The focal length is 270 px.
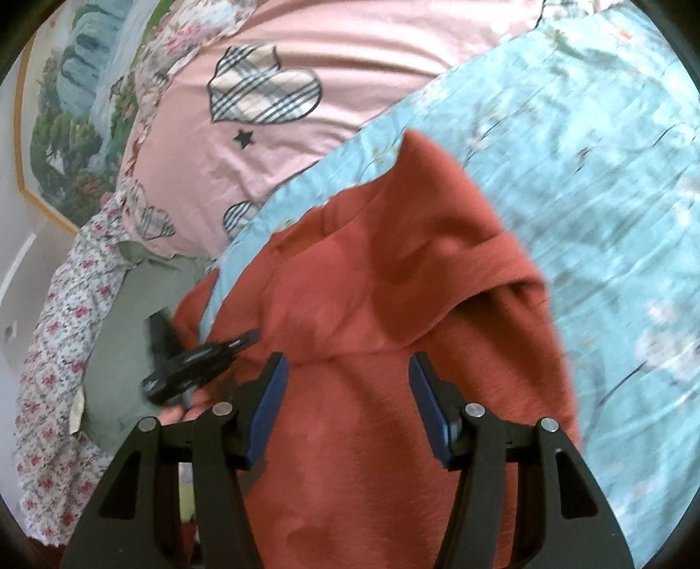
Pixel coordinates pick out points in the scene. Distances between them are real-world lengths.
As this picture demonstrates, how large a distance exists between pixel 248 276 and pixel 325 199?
19.1cm

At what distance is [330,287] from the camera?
313mm

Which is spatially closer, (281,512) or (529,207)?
(529,207)

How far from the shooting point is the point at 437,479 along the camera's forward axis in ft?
0.419

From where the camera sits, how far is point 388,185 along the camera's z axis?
27.0cm

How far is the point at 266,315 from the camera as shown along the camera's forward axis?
0.349 m

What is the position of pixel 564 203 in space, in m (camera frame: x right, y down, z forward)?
(0.164, -0.065, 0.147)

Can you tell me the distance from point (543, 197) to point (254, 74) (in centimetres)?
43.1

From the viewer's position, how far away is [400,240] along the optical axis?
24.3cm

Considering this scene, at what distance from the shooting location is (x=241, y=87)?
0.325 meters

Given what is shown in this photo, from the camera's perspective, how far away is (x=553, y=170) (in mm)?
159

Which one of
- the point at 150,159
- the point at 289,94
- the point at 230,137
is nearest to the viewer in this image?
the point at 289,94

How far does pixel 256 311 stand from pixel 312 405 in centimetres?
20.8

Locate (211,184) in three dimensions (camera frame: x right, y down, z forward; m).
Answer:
(-0.286, -0.220, 0.490)

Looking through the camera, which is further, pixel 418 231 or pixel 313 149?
pixel 313 149

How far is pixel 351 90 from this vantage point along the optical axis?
33.8 centimetres

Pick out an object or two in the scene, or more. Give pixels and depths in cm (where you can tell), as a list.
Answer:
- grey-green garment (127, 315): 54.1 cm
- sweater (394, 307): 22.5 cm
- floral pillow (57, 333)

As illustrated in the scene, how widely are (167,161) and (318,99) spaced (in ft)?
1.160
